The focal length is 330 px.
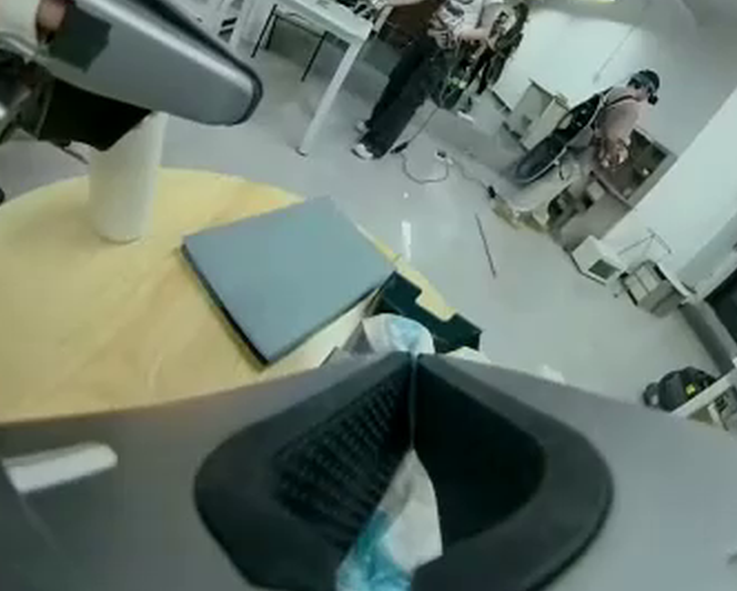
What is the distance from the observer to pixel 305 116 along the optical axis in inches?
81.52

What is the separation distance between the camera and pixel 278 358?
1.022 feet

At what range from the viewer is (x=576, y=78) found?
3.288 metres

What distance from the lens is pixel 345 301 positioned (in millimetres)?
376

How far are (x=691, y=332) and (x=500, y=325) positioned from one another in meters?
3.406

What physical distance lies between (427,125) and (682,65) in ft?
9.037

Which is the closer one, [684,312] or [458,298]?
[458,298]

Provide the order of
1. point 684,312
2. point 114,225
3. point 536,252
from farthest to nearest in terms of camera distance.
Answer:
point 684,312 → point 536,252 → point 114,225

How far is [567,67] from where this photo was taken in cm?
346.4

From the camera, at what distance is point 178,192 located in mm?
359

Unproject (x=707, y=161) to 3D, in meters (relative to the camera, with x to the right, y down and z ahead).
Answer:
(3.027, -0.978, 1.942)

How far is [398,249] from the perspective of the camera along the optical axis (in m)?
1.743

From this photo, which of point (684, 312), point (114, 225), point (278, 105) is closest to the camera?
point (114, 225)

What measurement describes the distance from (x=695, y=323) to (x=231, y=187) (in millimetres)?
5131

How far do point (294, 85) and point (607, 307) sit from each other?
10.392 ft

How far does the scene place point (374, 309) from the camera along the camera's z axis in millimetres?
413

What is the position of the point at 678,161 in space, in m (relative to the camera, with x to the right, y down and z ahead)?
(2.644, -0.969, 1.986)

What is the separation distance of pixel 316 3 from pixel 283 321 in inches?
66.44

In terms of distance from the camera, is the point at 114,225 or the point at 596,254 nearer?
the point at 114,225

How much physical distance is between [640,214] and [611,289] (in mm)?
764

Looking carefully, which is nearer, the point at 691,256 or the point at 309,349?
the point at 309,349

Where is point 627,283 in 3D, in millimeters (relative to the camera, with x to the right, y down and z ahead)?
(2588, 27, 2871)

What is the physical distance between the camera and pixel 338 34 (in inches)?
48.15
